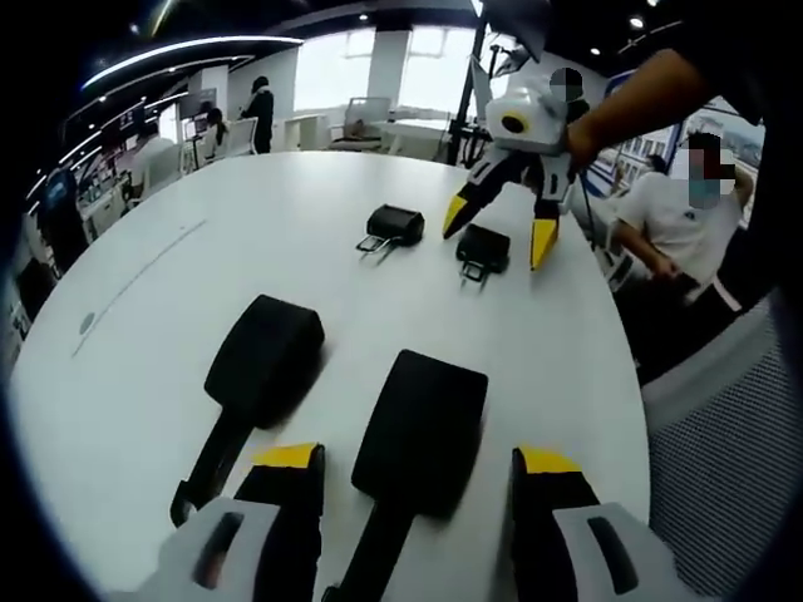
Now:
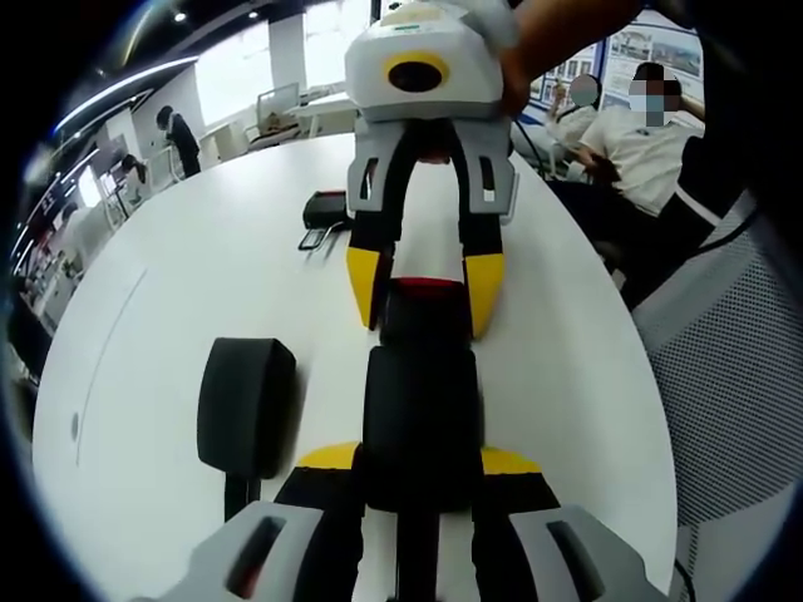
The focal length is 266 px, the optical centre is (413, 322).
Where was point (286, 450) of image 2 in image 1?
[287, 412]
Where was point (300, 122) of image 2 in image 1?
[383, 137]
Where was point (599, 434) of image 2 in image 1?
hidden
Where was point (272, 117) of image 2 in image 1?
[359, 124]
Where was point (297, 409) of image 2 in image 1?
[311, 380]
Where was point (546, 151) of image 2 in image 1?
[604, 224]
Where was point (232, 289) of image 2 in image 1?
[285, 262]
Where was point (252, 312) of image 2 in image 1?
[297, 288]
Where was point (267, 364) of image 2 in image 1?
[301, 329]
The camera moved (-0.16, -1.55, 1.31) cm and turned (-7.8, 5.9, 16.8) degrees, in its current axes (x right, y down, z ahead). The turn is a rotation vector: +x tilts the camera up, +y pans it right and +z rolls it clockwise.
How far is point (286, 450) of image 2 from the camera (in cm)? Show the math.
Same point in image 1: (287, 412)
Lens distortion: too large to triangulate
Estimated depth ≈ 12.0 cm
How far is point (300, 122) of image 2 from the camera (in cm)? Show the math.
Same point in image 1: (383, 137)
Lens distortion: too large to triangulate
Estimated depth ≈ 171.3 cm
